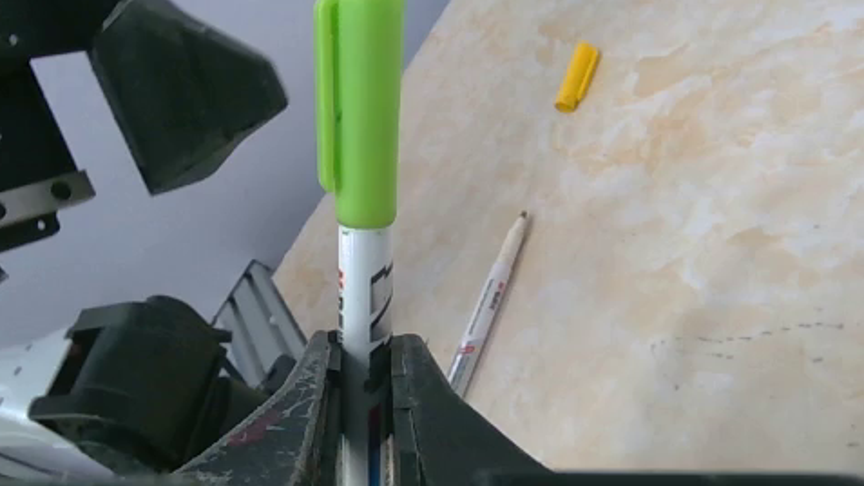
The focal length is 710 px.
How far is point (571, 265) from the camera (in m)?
0.329
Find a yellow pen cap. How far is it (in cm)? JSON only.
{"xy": [584, 62], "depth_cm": 39.2}
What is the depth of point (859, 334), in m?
0.209
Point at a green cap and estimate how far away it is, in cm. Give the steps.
Pixel: (359, 20)
Edge pixels: (317, 101), (399, 101)
Size in pixels = 399 - 317 = 82 px
True size ~ 1.4 cm
Depth = focal length * true size / size in pixels = 710 * 1.4 / 82 = 12.1 cm
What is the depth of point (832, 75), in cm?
26.3
